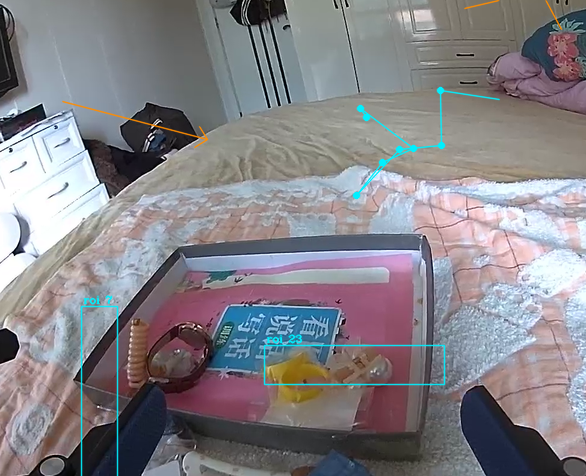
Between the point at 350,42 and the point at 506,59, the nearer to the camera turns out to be the point at 506,59.
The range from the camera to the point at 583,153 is 24 inches.
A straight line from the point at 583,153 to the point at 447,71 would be 78 inches long.
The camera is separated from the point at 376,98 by 59 inches.
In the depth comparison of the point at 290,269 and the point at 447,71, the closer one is the point at 290,269.
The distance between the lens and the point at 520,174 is 22 inches.
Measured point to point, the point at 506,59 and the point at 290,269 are 52 inches apart.
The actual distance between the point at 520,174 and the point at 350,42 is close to 89 inches.
